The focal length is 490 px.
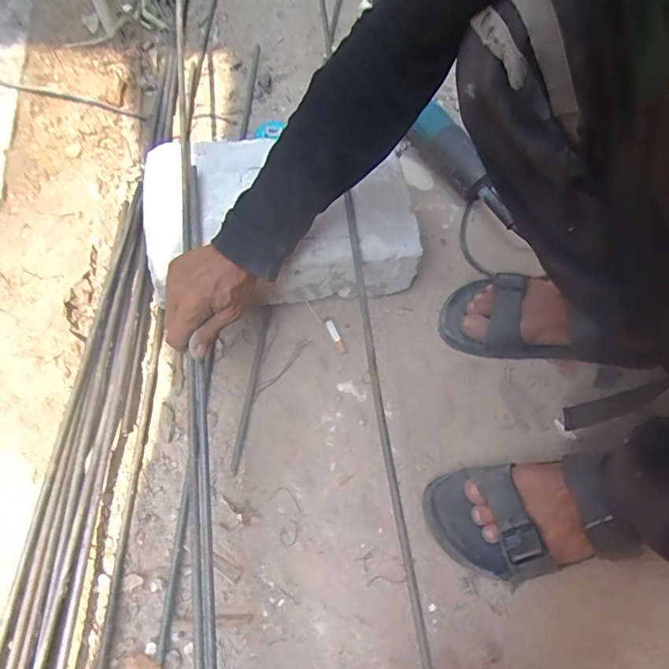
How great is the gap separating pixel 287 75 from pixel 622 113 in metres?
0.697

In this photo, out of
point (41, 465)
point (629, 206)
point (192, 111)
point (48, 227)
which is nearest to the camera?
point (629, 206)

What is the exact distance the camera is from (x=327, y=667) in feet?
1.530

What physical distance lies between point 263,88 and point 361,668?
33.68 inches

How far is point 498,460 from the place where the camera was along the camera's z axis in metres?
0.558

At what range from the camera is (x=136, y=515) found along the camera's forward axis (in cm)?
51.6

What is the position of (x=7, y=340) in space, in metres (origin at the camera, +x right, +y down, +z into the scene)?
(-0.376, 0.007, 0.560)

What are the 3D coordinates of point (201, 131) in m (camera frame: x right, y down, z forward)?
(-0.219, -0.336, 0.805)

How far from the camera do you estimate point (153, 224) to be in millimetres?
571

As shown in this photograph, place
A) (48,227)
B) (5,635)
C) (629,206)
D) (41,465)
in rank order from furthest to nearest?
1. (48,227)
2. (41,465)
3. (5,635)
4. (629,206)

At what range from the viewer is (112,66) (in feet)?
2.760

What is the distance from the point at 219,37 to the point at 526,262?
0.708m

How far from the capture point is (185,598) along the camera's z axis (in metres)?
0.491

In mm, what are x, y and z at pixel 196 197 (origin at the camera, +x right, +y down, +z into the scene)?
(-163, -162, 574)

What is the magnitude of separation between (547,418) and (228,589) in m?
0.403

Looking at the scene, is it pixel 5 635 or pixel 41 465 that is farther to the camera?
pixel 41 465

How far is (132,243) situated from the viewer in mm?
655

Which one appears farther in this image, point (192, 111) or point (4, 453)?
point (192, 111)

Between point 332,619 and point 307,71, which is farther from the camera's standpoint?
point 307,71

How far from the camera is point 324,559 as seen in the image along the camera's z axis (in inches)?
20.17

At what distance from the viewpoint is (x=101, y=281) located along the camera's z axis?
642mm

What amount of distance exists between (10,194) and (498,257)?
0.686 metres

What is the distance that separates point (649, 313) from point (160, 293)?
0.519 m
